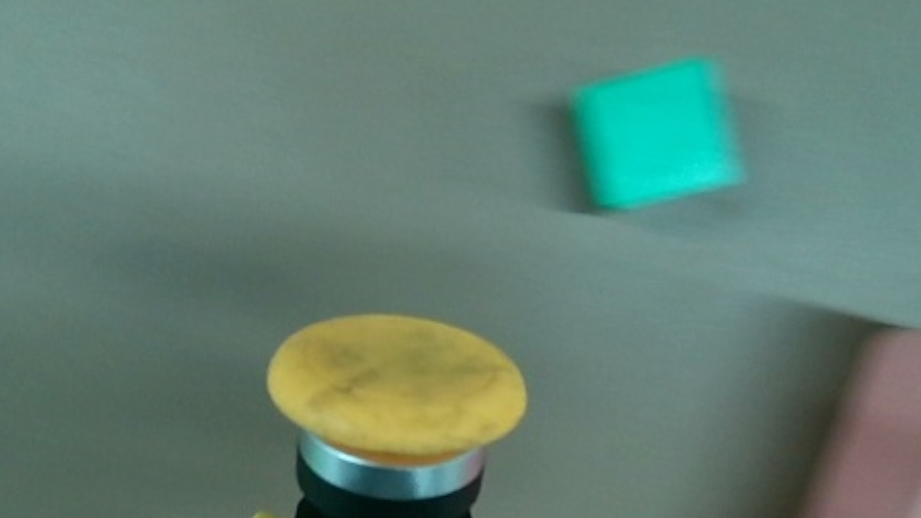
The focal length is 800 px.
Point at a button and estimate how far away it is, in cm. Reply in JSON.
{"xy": [389, 482], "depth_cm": 12.0}
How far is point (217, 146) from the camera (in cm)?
36.6
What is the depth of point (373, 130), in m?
0.36
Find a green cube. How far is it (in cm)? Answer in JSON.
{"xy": [655, 136], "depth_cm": 29.5}
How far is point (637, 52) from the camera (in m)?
0.34
